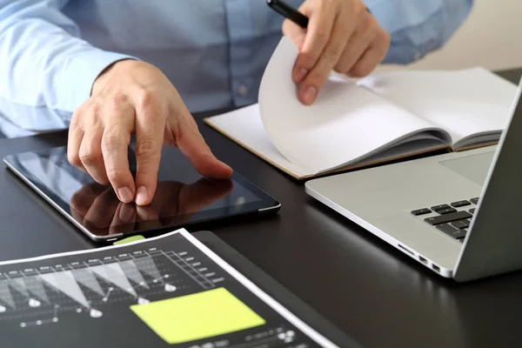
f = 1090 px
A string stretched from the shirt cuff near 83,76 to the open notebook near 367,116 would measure 29 centimeters.
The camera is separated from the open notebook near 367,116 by 112 centimeters.
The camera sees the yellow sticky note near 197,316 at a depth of 75 centimeters.
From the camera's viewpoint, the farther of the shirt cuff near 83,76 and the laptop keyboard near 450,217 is the shirt cuff.
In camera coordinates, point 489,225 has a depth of 80 centimeters.
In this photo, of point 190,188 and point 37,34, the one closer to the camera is point 190,188.
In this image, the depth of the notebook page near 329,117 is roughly 113 centimeters.
